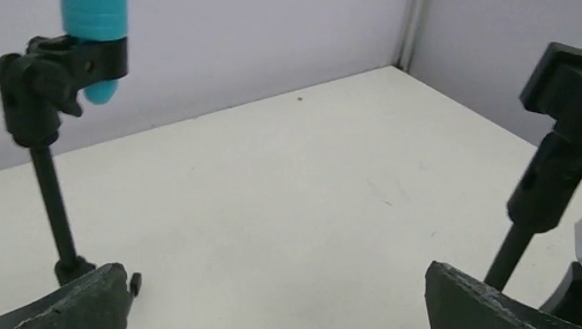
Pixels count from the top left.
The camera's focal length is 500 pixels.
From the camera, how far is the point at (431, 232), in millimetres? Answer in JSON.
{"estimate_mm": 573}
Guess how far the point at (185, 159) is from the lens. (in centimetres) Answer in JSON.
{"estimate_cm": 66.4}
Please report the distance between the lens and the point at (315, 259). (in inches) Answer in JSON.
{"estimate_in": 20.8}
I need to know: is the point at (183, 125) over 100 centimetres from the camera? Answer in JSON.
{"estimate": false}
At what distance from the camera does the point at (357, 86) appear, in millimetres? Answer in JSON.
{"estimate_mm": 871}
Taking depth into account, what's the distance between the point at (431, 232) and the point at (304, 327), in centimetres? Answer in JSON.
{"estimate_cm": 20.3}
